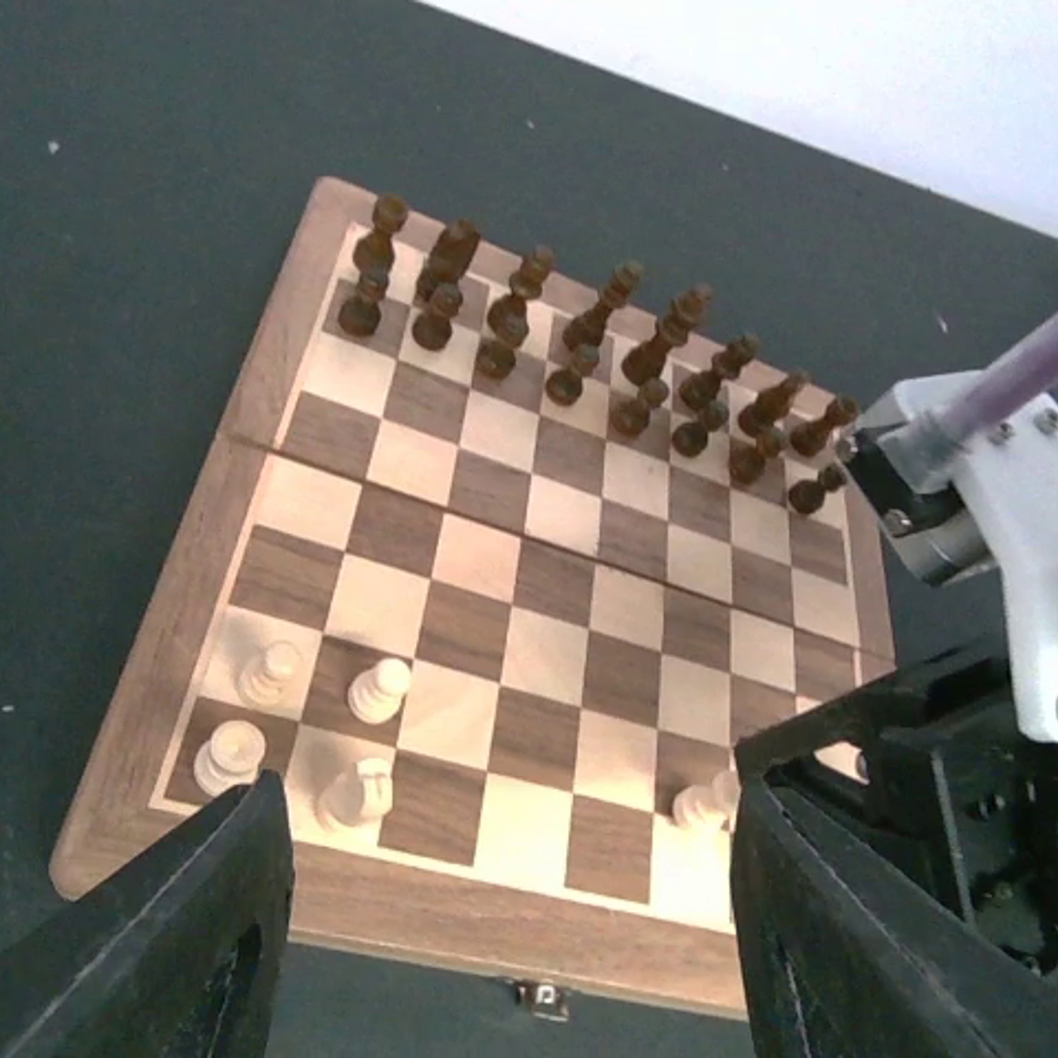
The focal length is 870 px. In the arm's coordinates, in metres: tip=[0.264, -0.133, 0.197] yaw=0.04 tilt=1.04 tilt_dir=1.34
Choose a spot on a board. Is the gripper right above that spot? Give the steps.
Board: pixel (602, 616)
Going straight down, the gripper lands at: (239, 959)
Gap right in the picture ≈ 0.108 m
Gap up in the picture ≈ 0.118 m
Picture right, in the arm's axes = (cos(yaw), sin(yaw)) = (cos(0.04), sin(0.04)) = (0.999, 0.040)
Picture up, in the arm's axes = (-sin(yaw), cos(yaw)) = (-0.040, 0.999)
Move = gap right × picture right + gap up × picture up = 0.108 × (0.999, 0.040) + 0.118 × (-0.040, 0.999) = (0.103, 0.122) m
Target = tip + move = (0.264, -0.133) + (0.103, 0.122) = (0.367, -0.011) m
Length of the move = √(0.103² + 0.122²) = 0.160 m
Lined up (within 0.02 m)? 0.160 ≥ 0.02, so no
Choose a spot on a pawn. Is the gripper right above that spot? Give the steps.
Pawn: pixel (378, 693)
Going straight down, the gripper lands at: (239, 959)
Gap right in the picture ≈ 0.022 m
Gap up in the picture ≈ 0.068 m
Picture right, in the arm's axes = (cos(yaw), sin(yaw)) = (cos(0.04), sin(0.04)) = (0.999, 0.040)
Picture up, in the arm's axes = (-sin(yaw), cos(yaw)) = (-0.040, 0.999)
Move = gap right × picture right + gap up × picture up = 0.022 × (0.999, 0.040) + 0.068 × (-0.040, 0.999) = (0.019, 0.069) m
Target = tip + move = (0.264, -0.133) + (0.019, 0.069) = (0.283, -0.064) m
Length of the move = √(0.019² + 0.069²) = 0.072 m
Lined up (within 0.02 m)? 0.072 ≥ 0.02, so no
